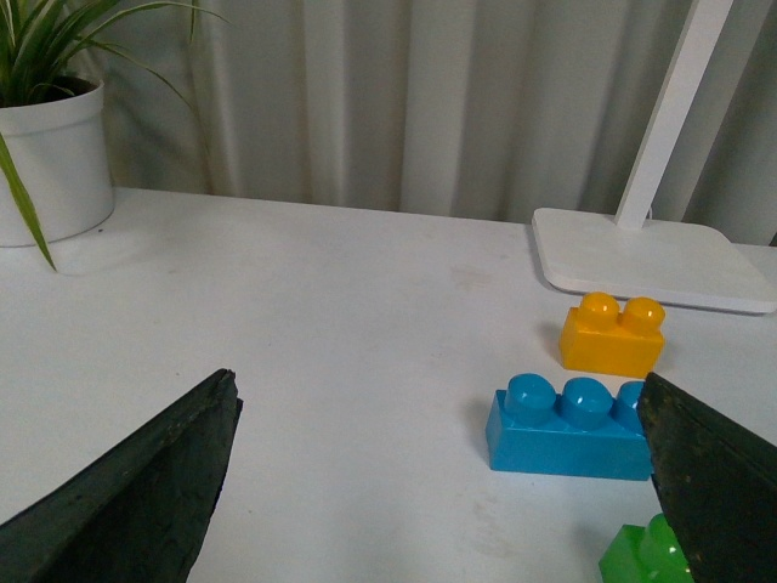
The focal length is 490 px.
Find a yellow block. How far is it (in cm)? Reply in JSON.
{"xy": [613, 337], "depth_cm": 35.2}
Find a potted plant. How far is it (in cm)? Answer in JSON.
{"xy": [49, 146], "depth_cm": 43.7}
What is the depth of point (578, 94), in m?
0.554
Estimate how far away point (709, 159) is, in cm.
60.5
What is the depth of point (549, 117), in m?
0.579
